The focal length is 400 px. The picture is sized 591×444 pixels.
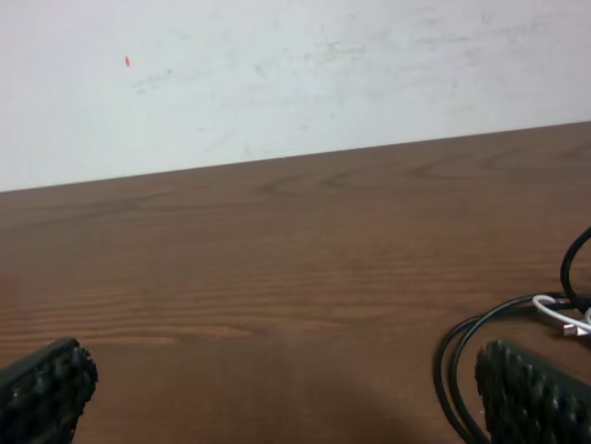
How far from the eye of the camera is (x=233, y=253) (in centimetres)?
41.6

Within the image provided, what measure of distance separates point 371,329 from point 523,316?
11.5cm

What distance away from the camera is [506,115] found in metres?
0.601

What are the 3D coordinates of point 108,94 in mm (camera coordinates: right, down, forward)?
(-259, -177, 546)

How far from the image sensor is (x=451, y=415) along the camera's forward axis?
24.5 cm

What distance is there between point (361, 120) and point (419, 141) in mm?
96

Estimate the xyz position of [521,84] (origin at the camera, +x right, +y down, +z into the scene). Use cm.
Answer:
(32.4, -19.7, 57.9)

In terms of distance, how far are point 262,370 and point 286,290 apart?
8.6 cm

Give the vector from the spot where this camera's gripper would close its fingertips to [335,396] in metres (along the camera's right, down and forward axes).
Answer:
(0.030, 0.082, 0.170)

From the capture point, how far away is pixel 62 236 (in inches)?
19.13

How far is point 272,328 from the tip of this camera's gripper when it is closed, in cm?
23.3

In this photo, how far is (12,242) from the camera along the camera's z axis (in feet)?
1.591

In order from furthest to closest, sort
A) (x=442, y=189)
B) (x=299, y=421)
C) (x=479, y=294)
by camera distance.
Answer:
1. (x=442, y=189)
2. (x=479, y=294)
3. (x=299, y=421)

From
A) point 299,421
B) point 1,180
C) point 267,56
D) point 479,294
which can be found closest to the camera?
point 299,421

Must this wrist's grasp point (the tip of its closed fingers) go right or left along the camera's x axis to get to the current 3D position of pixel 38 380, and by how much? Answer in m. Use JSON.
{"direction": "left", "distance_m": 0.047}

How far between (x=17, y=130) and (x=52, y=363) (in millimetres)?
618

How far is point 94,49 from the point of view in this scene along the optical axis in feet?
1.690

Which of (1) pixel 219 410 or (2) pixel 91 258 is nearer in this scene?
(1) pixel 219 410

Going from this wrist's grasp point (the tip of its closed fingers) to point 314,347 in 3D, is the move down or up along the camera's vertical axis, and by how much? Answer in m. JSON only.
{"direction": "down", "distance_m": 0.060}

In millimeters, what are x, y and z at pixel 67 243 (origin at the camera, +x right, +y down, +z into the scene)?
(-272, 26, 467)

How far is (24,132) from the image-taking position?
56.5 cm

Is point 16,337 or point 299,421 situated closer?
point 299,421

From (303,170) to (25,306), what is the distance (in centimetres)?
36.4

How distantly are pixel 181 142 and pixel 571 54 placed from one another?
22.32 inches

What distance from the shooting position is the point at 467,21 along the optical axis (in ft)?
1.743

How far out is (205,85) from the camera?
54.9 cm

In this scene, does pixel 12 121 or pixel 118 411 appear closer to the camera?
pixel 118 411
